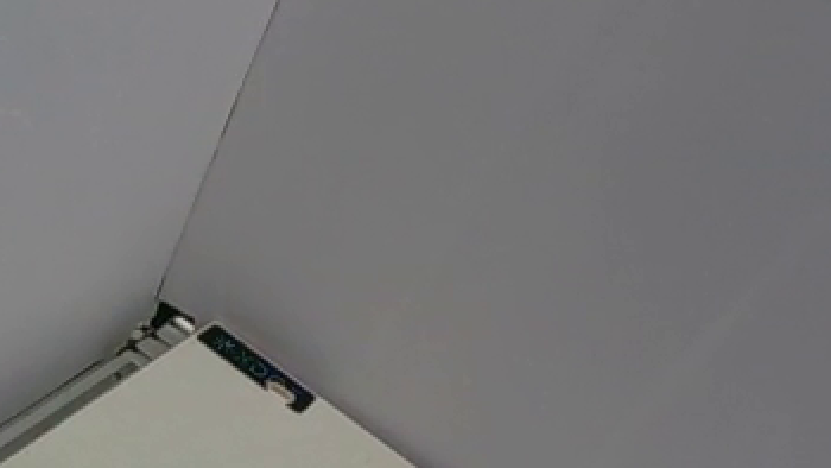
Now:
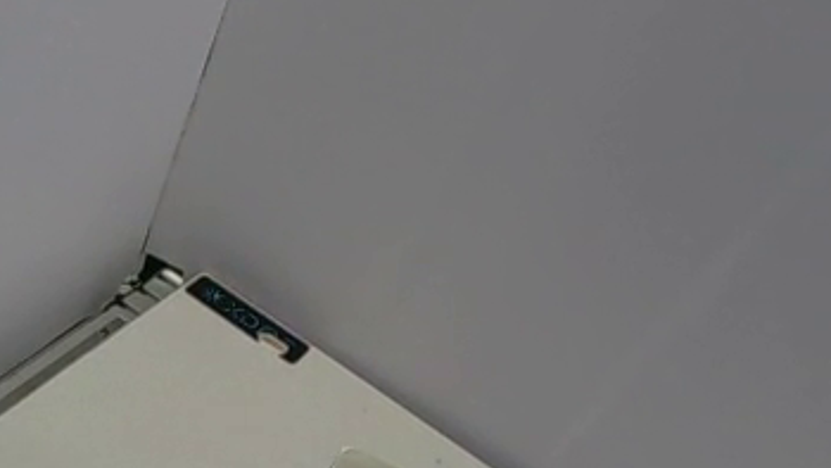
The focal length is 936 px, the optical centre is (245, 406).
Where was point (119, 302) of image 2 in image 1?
[132, 347]
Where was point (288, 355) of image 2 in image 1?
[295, 404]
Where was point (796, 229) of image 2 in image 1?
[789, 300]
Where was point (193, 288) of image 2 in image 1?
[204, 336]
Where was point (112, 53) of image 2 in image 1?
[142, 110]
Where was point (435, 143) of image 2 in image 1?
[445, 205]
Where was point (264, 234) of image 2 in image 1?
[276, 285]
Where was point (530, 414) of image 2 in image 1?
out of view
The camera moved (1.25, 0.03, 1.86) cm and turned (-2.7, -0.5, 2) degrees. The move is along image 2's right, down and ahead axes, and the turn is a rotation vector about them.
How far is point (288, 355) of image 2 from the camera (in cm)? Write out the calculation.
Match in image 1: (295, 404)
Lens distortion: small
Corrected for the turn = (295, 404) rotated by (2.7, 0.5, -2) degrees = (302, 358)
Disparity in x = 302 − 288 = 14 px
Pixels from centre = 302 − 245 = 57 px
Depth = (focal length × move right − pixels from centre × move ahead) ÷ disparity = (936 × 1.25 − 57 × 1.86) ÷ 14 = (1170 − 106.02) ÷ 14 = 1063.98 ÷ 14 = 76.0 cm
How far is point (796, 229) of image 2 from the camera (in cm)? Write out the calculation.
Match in image 1: (789, 300)
Lens distortion: small
Corrected for the turn = (789, 300) rotated by (2.7, 0.5, -2) degrees = (799, 235)
Disparity in y = 235 − 229 = 6 px, too small to triangulate
Estimated depth ≈ 56.9 cm
